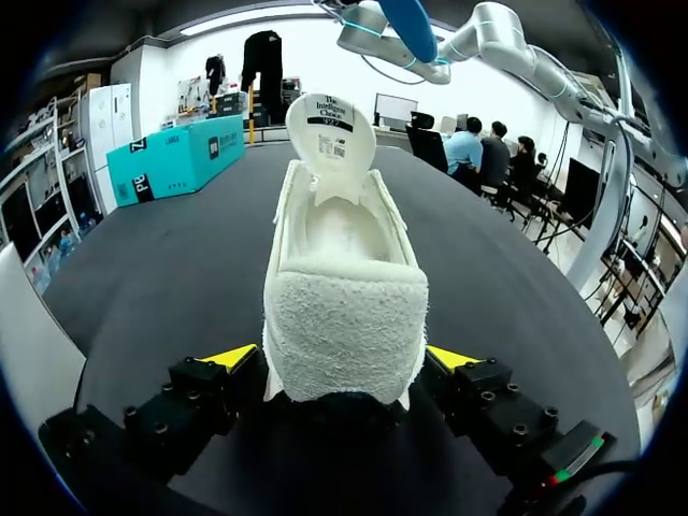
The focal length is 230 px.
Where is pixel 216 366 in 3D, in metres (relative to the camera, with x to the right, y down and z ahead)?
(-0.045, 0.037, 0.067)

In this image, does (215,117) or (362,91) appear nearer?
(215,117)

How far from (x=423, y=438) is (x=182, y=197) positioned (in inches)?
21.54

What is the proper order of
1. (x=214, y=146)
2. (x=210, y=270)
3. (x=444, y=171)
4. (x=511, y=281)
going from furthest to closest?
(x=444, y=171), (x=214, y=146), (x=511, y=281), (x=210, y=270)

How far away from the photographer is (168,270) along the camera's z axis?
0.688 ft

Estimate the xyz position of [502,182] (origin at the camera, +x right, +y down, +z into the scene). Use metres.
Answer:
(1.974, -1.002, 2.155)

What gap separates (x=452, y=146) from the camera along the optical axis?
6.189 ft

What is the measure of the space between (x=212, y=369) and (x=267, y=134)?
3.40 metres

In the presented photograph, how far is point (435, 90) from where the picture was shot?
2443 mm

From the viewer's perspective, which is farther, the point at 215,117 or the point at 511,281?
the point at 215,117

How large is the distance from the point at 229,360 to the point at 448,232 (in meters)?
0.33

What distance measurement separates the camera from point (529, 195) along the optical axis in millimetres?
2288

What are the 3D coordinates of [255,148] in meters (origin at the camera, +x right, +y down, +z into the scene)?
(-0.356, -0.470, 0.798)

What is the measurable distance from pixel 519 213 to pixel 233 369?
368.3cm

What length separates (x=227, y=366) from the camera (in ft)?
0.25

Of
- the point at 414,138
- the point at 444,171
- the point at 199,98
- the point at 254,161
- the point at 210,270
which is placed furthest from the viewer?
the point at 199,98

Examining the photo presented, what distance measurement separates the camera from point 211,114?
6.587 ft

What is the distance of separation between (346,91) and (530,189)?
287.4 cm

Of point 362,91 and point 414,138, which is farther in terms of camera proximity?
point 362,91

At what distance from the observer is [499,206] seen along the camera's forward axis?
105.66 inches

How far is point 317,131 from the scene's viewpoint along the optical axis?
13.4 centimetres

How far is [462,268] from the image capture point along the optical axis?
25.1cm

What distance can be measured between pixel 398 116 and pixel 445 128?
847 mm
